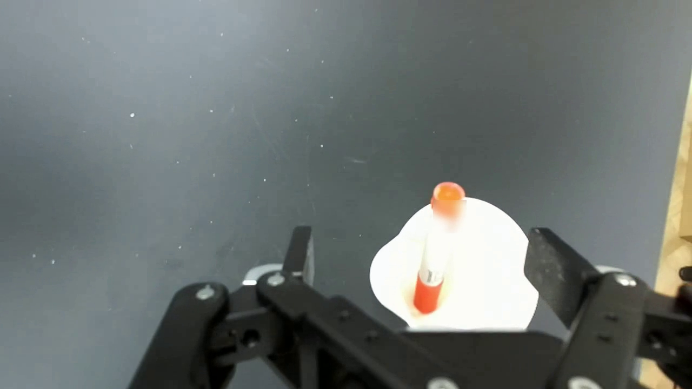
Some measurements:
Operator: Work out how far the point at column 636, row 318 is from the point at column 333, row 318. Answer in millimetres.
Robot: The point at column 636, row 318 and the point at column 333, row 318 sit about 70 mm from each other.
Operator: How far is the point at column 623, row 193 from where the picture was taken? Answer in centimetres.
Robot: From where the picture was taken, the point at column 623, row 193 is about 39.1 cm away.
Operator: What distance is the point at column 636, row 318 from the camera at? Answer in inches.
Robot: Along the camera's viewing axis, the point at column 636, row 318 is 3.6 in out.
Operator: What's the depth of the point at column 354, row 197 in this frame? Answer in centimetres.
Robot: The distance between the lens and the point at column 354, row 197 is 33.4 cm.
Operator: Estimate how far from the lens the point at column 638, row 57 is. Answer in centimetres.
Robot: The camera sees the point at column 638, row 57 at a depth of 43.0 cm.
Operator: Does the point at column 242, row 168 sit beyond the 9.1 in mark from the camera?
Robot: Yes.
